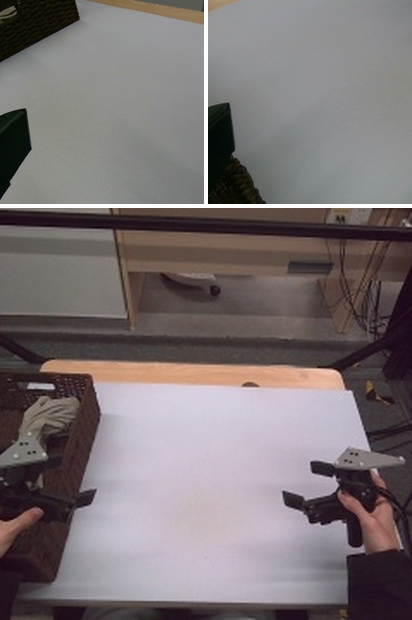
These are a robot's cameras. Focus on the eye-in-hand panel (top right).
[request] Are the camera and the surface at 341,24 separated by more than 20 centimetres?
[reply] yes
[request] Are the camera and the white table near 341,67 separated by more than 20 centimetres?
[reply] yes
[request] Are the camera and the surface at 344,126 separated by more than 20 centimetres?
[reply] yes
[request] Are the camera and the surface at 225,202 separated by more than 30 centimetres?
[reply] no
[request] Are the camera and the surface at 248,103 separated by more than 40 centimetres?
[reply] no
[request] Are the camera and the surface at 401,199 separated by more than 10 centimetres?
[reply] yes
